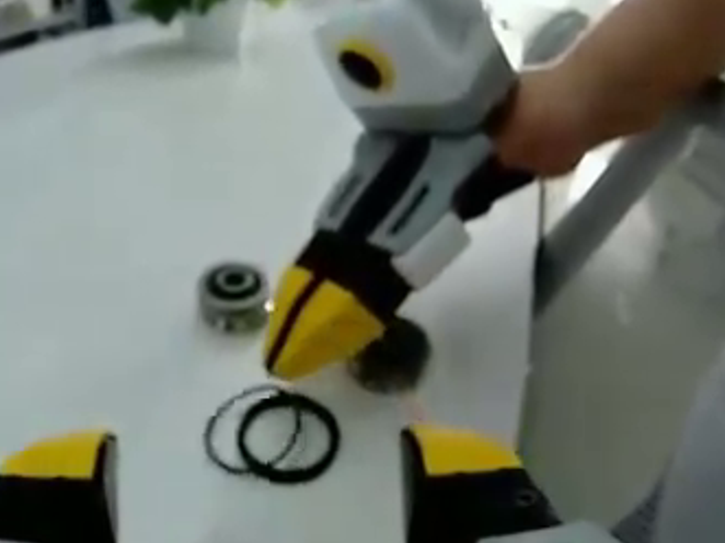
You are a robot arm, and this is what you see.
Q: What's the camera depth reading for the surface at x=185, y=515, in centimetres?
A: 16.1 centimetres.
Q: does the surface at x=248, y=12 sit further than 100 centimetres away from the lens
(yes/no)
A: No.
Q: Along the camera's depth axis, how much farther is the surface at x=358, y=401 than the surface at x=485, y=97, in centimetres?
A: 4.0 centimetres.
Q: Estimate depth: the surface at x=274, y=495. Give it in centimetres.
A: 17.8 centimetres.
Q: Checking: how far is the surface at x=134, y=303 from my camera right now, in centimetres?
A: 25.1 centimetres.
Q: depth from camera for the surface at x=371, y=14
Give it in centimetres.
A: 17.0 centimetres.
Q: The surface at x=248, y=12 to the surface at x=134, y=303, how far, in centimetres?
A: 76.0 centimetres.
Q: The surface at x=185, y=515 and the surface at x=274, y=495: distance, in centimetres?
A: 3.8 centimetres.
